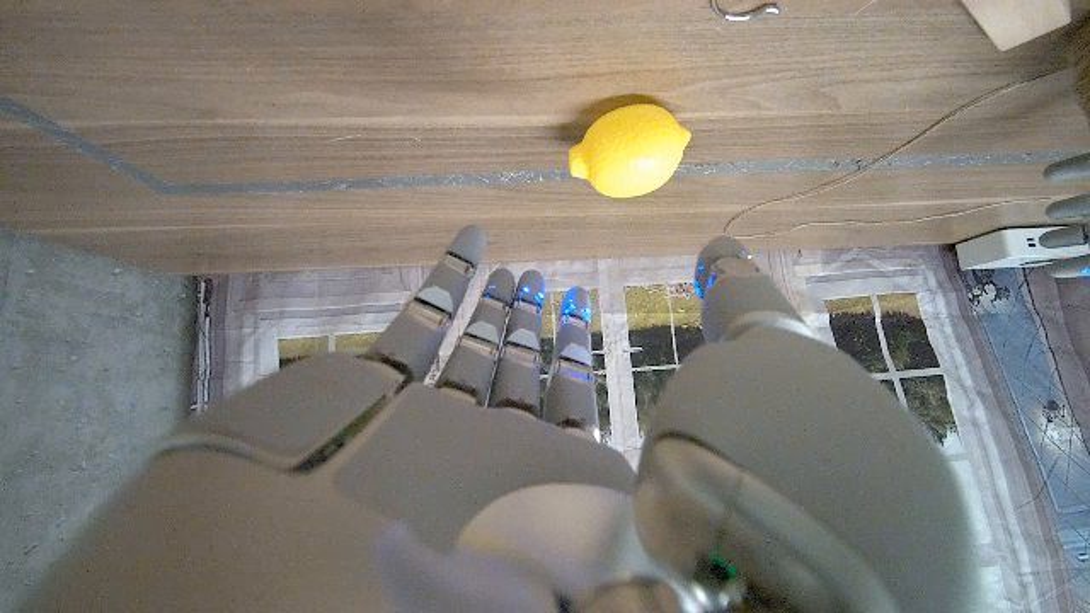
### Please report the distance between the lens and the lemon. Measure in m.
0.263

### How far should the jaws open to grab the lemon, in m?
0.066

